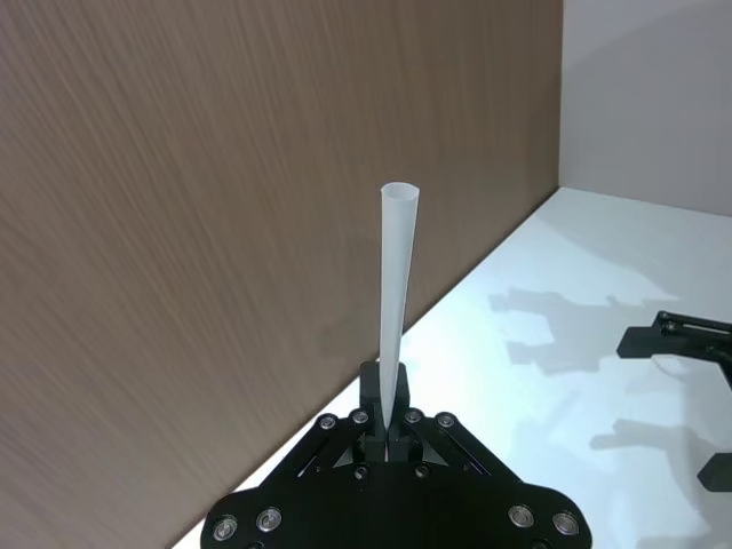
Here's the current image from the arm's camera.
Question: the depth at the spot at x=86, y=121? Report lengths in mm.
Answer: About 268mm

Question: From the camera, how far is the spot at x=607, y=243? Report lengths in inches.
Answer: About 25.1in

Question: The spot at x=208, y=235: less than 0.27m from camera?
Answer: No

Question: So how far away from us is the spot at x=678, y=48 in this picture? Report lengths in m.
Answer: About 0.552m

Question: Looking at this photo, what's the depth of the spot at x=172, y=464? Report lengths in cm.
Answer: About 39.1cm

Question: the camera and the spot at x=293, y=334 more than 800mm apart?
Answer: No

